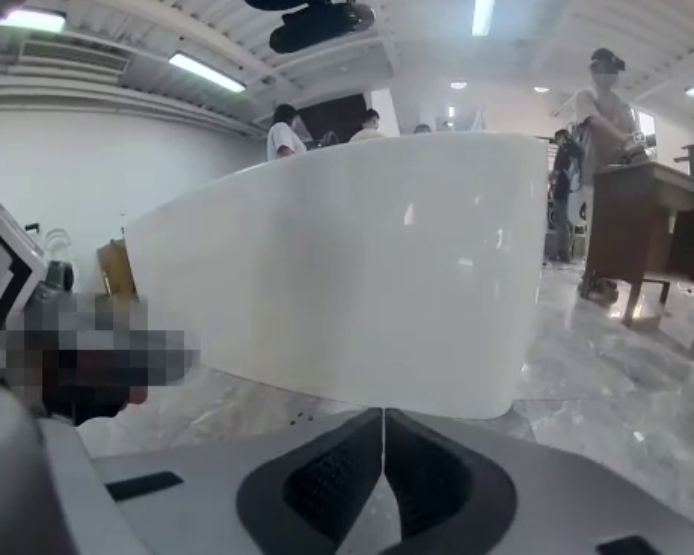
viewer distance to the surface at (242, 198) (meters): 0.49
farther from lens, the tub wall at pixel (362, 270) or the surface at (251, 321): surface at (251, 321)
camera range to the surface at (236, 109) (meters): 3.53
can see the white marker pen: Nope
